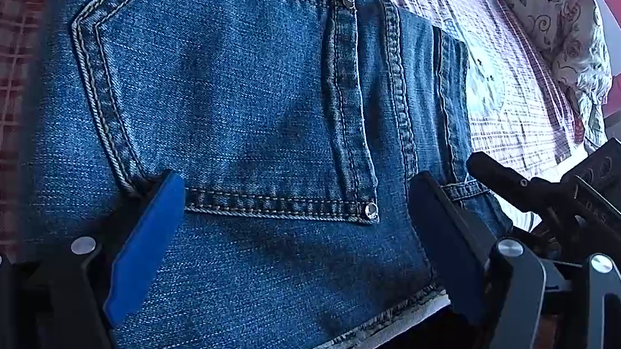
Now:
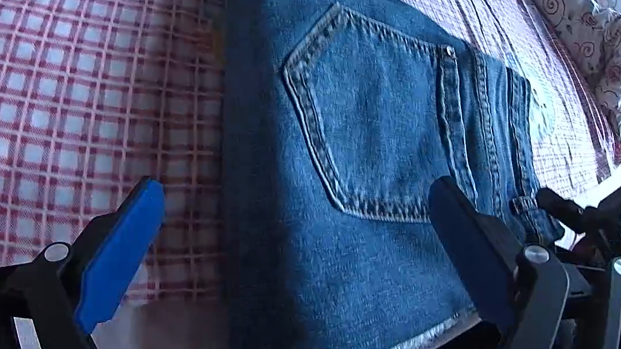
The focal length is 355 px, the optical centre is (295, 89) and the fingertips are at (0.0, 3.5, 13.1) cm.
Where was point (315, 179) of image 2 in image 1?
[99, 158]
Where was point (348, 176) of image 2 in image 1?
[157, 155]
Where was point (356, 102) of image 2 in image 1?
[179, 61]
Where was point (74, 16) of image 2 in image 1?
out of view
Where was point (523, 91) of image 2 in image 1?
[457, 55]
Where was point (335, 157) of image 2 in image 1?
[137, 130]
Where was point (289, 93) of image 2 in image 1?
[74, 49]
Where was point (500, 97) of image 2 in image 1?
[422, 60]
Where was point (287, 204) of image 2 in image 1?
[49, 186]
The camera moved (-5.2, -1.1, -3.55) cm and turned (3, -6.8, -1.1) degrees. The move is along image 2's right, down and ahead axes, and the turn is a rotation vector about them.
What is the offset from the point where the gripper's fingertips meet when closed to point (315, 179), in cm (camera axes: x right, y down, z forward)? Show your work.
Same point in image 1: (99, 158)
Lens distortion: too large to triangulate
Depth: about 12.8 cm
Right of the camera: about 0.8 cm
Down from the camera: about 3.4 cm
From the fingertips = (right, down, depth) - fingertips = (0.8, 3.4, 12.8) - (0.0, 3.5, 13.1) = (0.8, -0.1, -0.3) cm
Between the fingers? yes
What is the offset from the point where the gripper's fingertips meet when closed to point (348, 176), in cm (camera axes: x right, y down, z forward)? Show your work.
Same point in image 1: (157, 155)
Lens distortion: small
Corrected for the turn = (157, 155) rotated by (-3, 6.8, 1.1) degrees = (201, 169)
Shift in x = 201 - 348 = -147 px
Pixels from centre = 201 - 295 = -94 px
Depth = (focal length * move right - pixels from centre * move ahead) / shift = (355 * (-5.2) - (-94) * (-3.55)) / (-147) = (-1846 - 333.7) / (-147) = -2179.7 / (-147) = 14.8 cm
Right of the camera = (x - centre x) * depth / focal length = (348 - 295) * 14.8 / 355 = 2.2 cm
Down from the camera = (y - centre y) * depth / focal length = (176 - 89) * 14.8 / 355 = 3.6 cm
From the fingertips = (right, down, depth) - fingertips = (2.2, 3.6, 14.8) - (0.0, 3.5, 13.1) = (2.2, 0.1, 1.7) cm
Between the fingers? no
